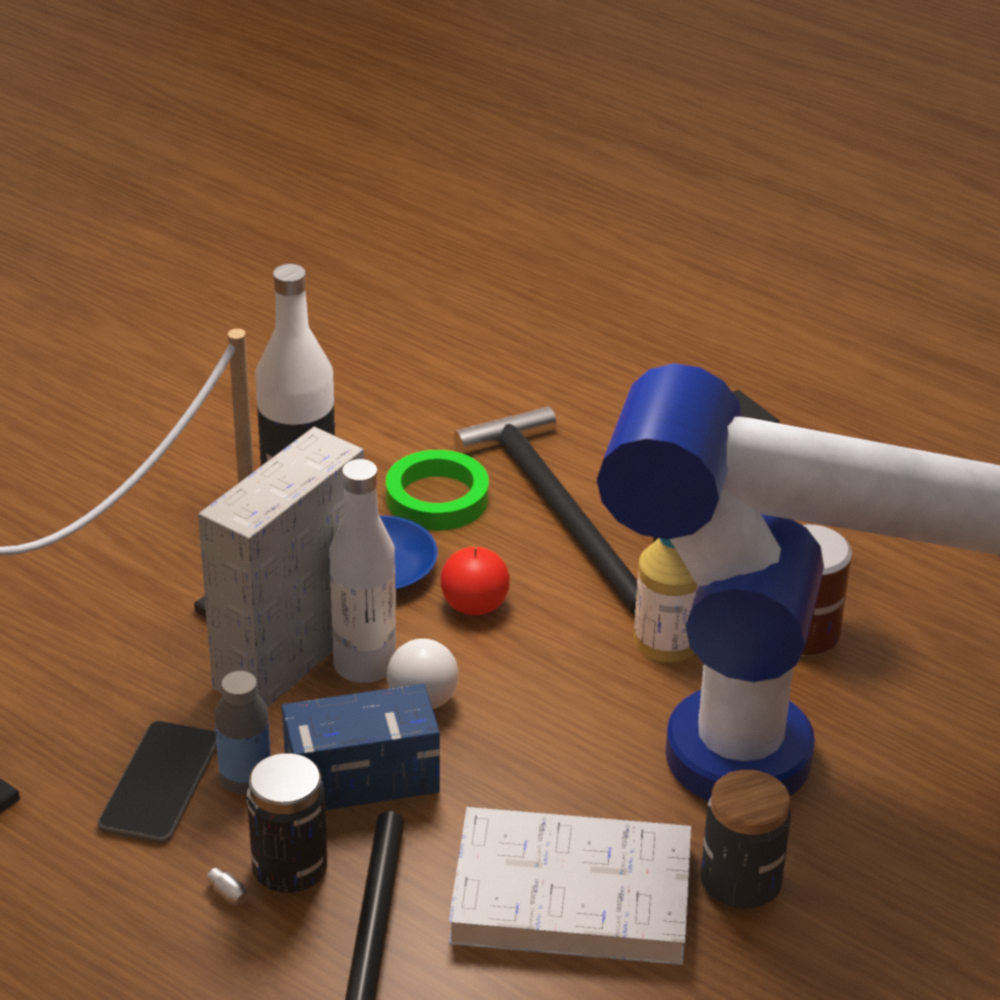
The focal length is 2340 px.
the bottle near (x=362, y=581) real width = 0.06 metres.
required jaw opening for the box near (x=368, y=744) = 0.12 metres.
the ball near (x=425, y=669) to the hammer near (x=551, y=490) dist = 0.34 metres.
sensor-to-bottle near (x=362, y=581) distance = 2.14 metres.
